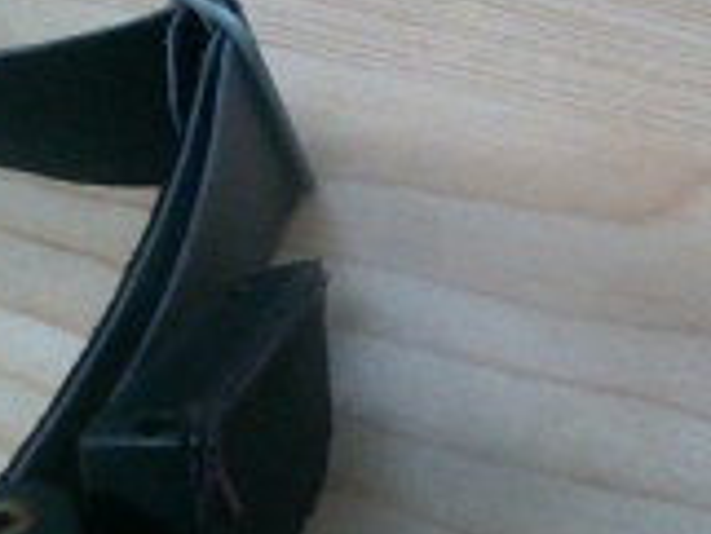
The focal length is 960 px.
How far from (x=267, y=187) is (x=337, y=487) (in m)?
0.03

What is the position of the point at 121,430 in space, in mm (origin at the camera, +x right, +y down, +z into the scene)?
(-15, 11, 67)

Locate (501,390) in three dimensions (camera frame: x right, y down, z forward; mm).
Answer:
(17, 14, 111)

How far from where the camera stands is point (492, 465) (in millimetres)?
106

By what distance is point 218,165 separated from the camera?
87 millimetres

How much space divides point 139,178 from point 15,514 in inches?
2.67

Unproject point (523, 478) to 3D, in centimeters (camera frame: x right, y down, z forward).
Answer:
(1.9, 2.4, 10.5)

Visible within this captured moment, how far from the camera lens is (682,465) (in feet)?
0.34

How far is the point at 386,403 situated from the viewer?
112mm

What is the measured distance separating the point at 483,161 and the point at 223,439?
0.228 ft

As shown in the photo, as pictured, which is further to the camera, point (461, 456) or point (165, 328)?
point (461, 456)

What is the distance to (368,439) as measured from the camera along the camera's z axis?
0.362ft

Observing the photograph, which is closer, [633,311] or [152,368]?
[152,368]

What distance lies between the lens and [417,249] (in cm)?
12.2

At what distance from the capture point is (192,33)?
10.3cm

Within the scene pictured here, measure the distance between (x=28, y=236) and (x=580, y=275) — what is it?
71 millimetres

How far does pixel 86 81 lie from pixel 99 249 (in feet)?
0.08

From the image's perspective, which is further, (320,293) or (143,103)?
(143,103)

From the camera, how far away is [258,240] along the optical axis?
0.11m

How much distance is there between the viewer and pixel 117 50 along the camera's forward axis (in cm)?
10.7

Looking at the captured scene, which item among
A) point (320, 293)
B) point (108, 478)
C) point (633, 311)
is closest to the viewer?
point (108, 478)

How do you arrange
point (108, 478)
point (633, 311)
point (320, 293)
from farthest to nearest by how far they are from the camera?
1. point (633, 311)
2. point (320, 293)
3. point (108, 478)
